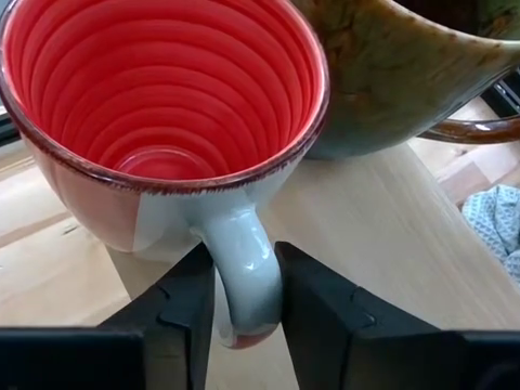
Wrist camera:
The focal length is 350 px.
Question: Placing a thin print of this photo face up on a lightbox and looking down, which side would the red mug at <164, 92> appear on: left or right?
Answer: Left

Question: To get the red mug at <164, 92> out of the picture by the shortest sideways route, do I slide it left or right?
Answer: Left

Question: Suppose a radar at the camera lens pinged once. Would the echo off the white handle at <231, 232> arrive after the echo off the red mug at <164, 92>?
Answer: No

